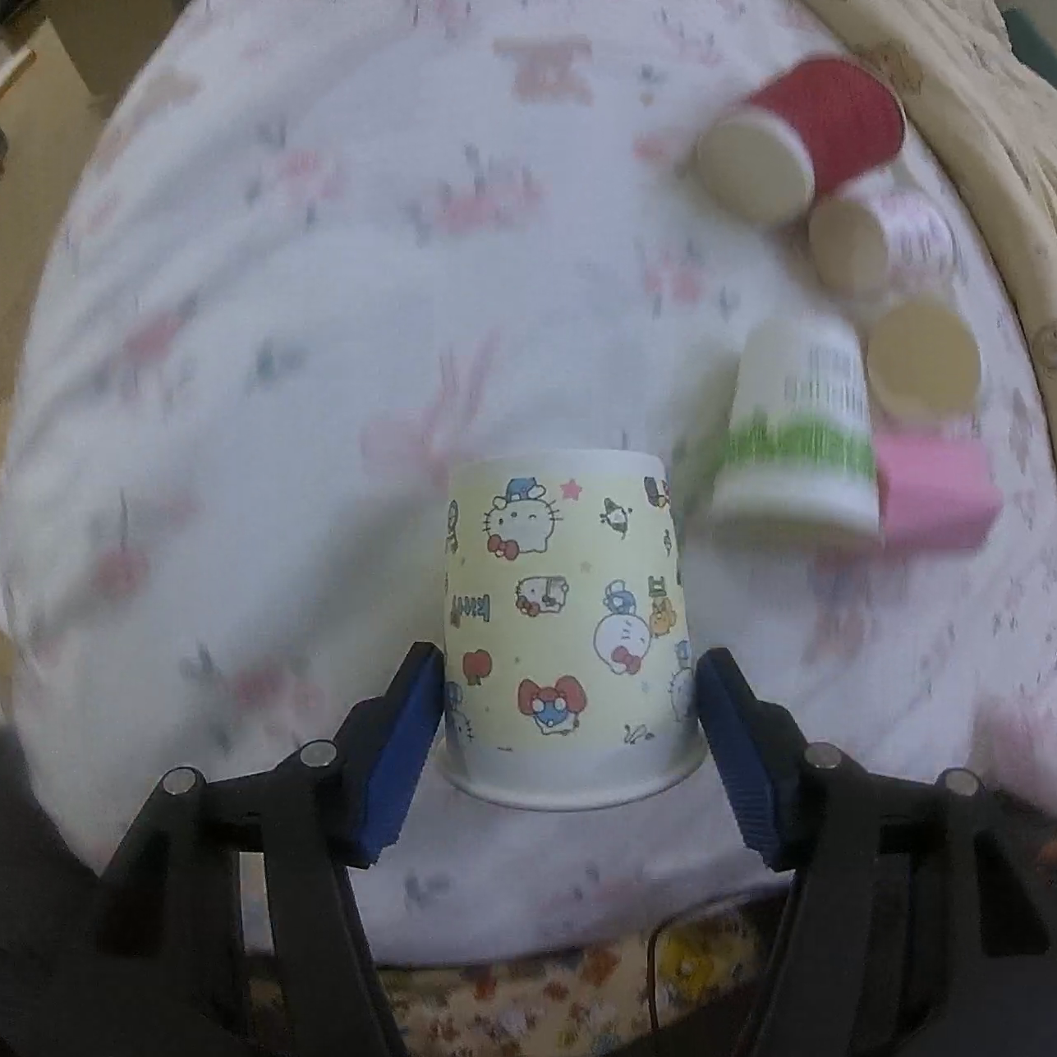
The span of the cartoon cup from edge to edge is five centimetres.
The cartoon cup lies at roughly ten centimetres from the camera.
